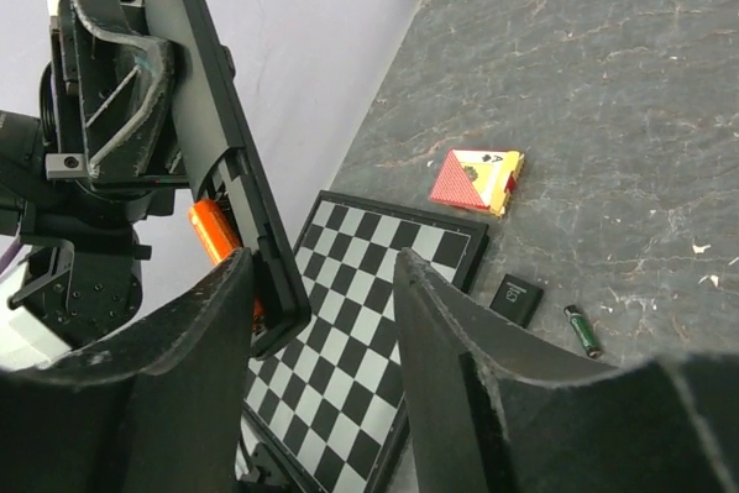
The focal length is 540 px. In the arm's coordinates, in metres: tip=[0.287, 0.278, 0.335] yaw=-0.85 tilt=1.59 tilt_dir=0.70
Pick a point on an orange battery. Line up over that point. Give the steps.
Orange battery: at (210, 224)
Where the gripper would land: (731, 466)
Offset right in the image ≈ -0.028 m
Offset up in the image ≈ 0.015 m
Image right, in the arm's axes = (cos(yaw), sin(yaw)) = (cos(-0.85), sin(-0.85)) = (0.660, -0.751)
Image up, in the arm's axes = (-sin(yaw), cos(yaw)) = (0.751, 0.660)
Move = offset right * image right + offset up * image up = -0.028 * (0.660, -0.751) + 0.015 * (0.751, 0.660) = (-0.007, 0.031) m
New position = tip + move = (0.287, 0.278) + (-0.007, 0.031) = (0.280, 0.309) m
Distance to move = sqrt((-0.007)^2 + 0.031^2) = 0.032 m
Lined up before moving (within 0.02 m)? 0.032 >= 0.02, so no
